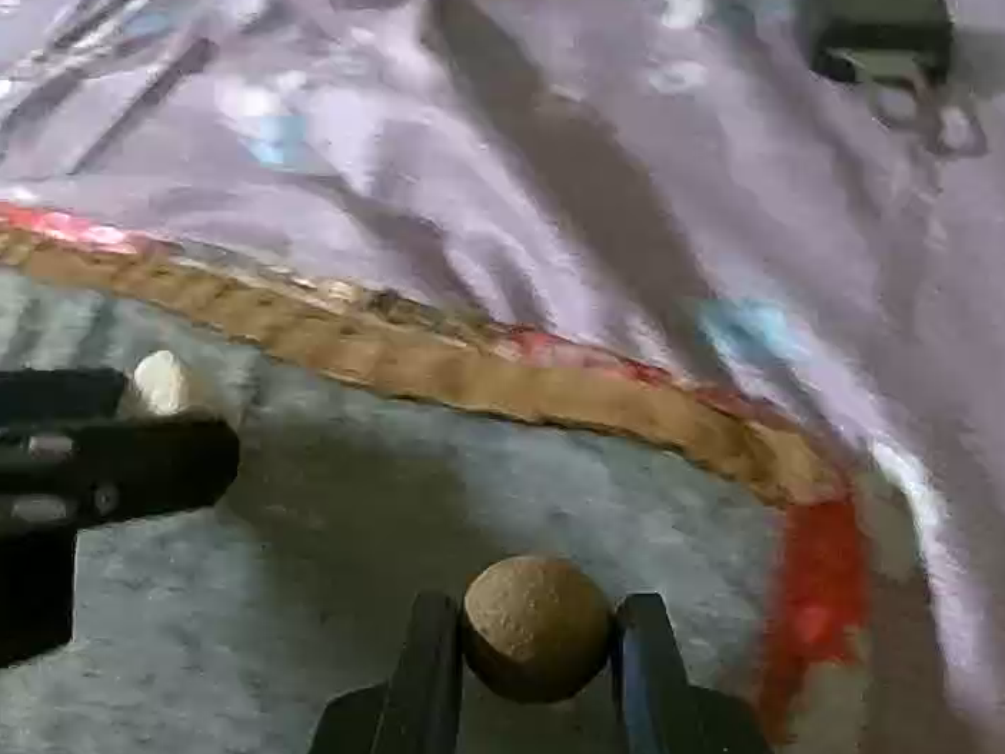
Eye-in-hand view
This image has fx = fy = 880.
Input: If depth keying removed only the more distant of the pale fruit located at (159, 382) and the small round brown fruit located at (535, 618), would the small round brown fruit located at (535, 618) stay in the picture?
Output: Yes.
Input: Which direction would be a mistaken instruction for sliding from the pale fruit located at (159, 382) over to the small round brown fruit located at (535, 618) in this image, left or right?
Output: Left.
Input: In a left-right flipped copy of this picture, which side would the small round brown fruit located at (535, 618) be on relative to the pale fruit located at (159, 382), right or left?
Output: Left.
Input: A shout from the camera bounces off each object. Which of the pale fruit located at (159, 382) or the small round brown fruit located at (535, 618) sends its echo back quicker?
Output: The small round brown fruit.
